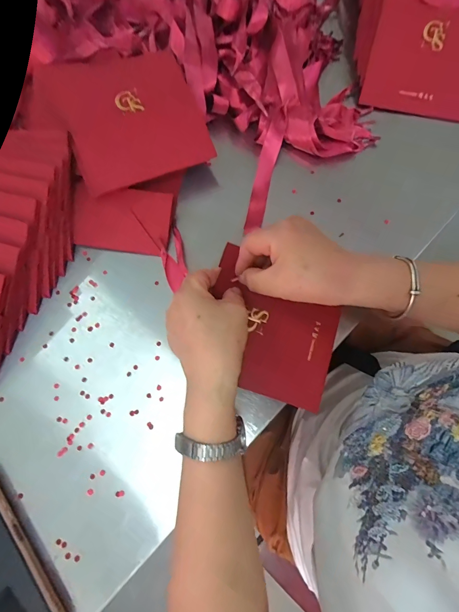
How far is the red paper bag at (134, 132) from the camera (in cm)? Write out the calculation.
Edges: (31, 126), (184, 78)
Real size ≈ 18.2 cm
Apparent size = √((184 - 31)² + (126 - 78)²) = 160 px
Focal length ≈ 310 px
Depth = focal length · real size / apparent size = 310 · 18.2 / 160 = 35.3 cm
